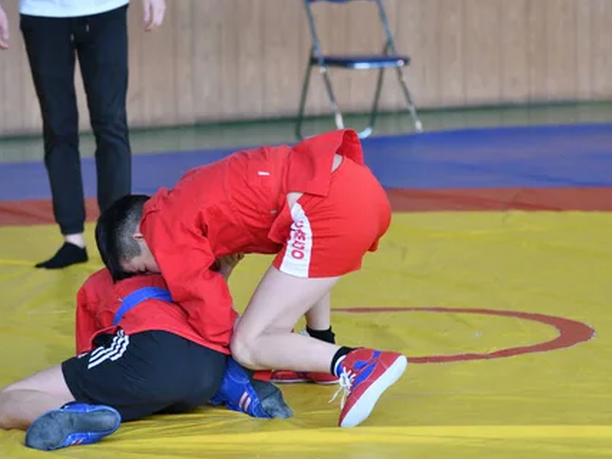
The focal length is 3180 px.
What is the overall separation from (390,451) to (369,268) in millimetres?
4046

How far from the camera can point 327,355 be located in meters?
5.94

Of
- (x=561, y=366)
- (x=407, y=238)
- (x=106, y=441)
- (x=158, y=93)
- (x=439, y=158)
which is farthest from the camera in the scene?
(x=158, y=93)

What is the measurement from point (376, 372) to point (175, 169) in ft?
31.1

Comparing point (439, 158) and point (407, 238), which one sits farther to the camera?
point (439, 158)

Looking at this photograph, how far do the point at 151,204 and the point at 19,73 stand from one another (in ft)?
40.6

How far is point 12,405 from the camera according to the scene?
5635mm

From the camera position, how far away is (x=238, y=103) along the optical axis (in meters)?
20.0

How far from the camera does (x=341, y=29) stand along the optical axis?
2044cm

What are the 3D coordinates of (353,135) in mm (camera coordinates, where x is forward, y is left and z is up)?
(6338, -94, 187)

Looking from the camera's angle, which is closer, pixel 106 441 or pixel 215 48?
pixel 106 441

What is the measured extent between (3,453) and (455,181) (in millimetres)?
8692

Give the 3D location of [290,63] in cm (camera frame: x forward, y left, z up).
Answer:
(2015, 10, 105)

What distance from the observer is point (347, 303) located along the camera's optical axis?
8298 millimetres

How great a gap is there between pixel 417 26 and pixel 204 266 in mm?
15067

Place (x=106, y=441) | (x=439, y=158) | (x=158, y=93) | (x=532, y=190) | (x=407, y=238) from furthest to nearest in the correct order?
(x=158, y=93) > (x=439, y=158) > (x=532, y=190) > (x=407, y=238) > (x=106, y=441)

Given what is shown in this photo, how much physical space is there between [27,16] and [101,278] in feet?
11.5

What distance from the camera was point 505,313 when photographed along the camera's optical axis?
7846mm

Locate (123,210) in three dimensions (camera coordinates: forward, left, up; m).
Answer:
(6.25, 0.36, 0.04)

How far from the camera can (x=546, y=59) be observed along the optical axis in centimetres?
2197

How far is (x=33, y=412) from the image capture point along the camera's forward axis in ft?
18.4

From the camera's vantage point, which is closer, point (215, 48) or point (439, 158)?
point (439, 158)

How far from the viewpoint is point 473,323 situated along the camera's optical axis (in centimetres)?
760
